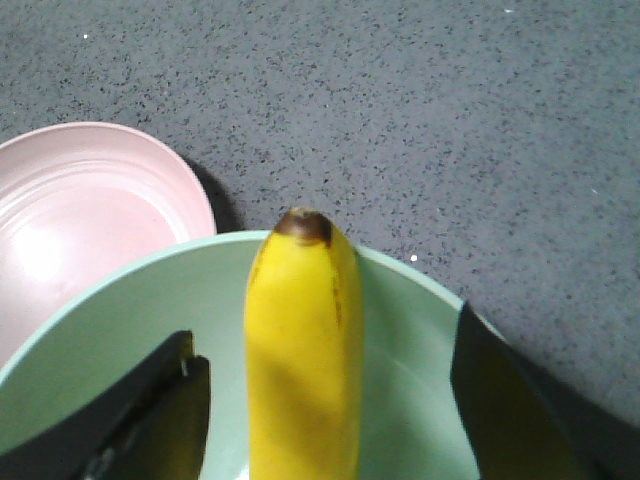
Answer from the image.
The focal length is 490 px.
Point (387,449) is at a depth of 0.205 metres.
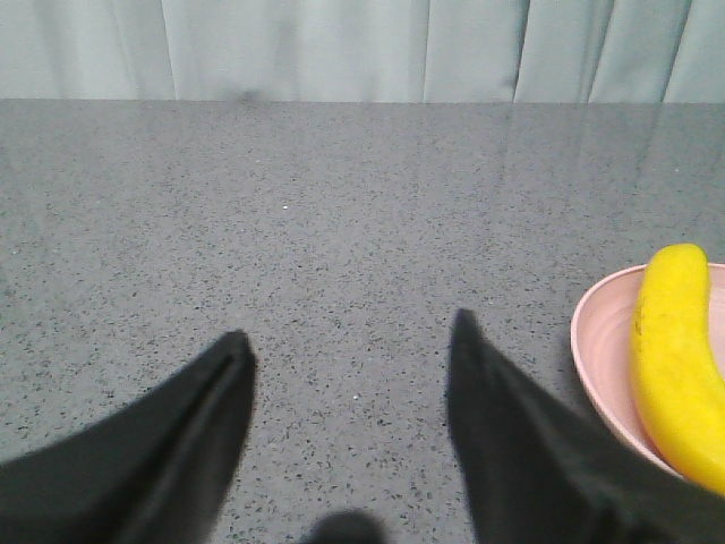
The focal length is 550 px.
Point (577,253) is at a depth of 0.425 metres.
